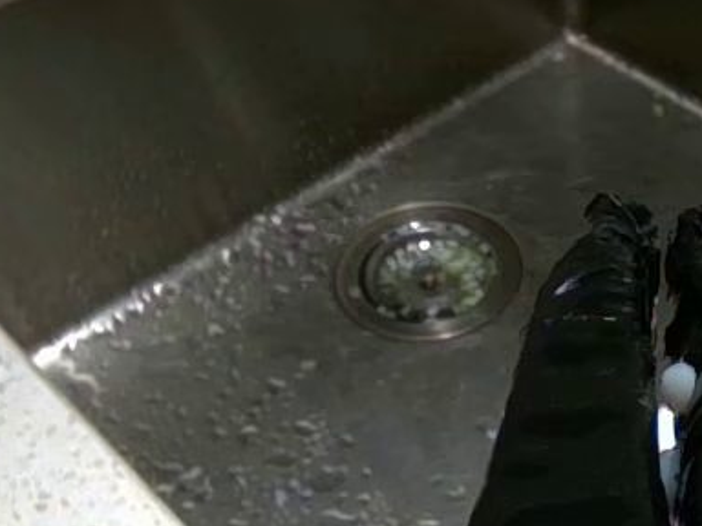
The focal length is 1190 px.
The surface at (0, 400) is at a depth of 42.5 centimetres.
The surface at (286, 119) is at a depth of 75.7 centimetres.
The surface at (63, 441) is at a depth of 40.8 centimetres.
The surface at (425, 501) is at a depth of 61.8 centimetres.
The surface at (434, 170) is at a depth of 80.4 centimetres.
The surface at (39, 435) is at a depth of 41.0 centimetres.
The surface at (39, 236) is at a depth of 68.1 centimetres.
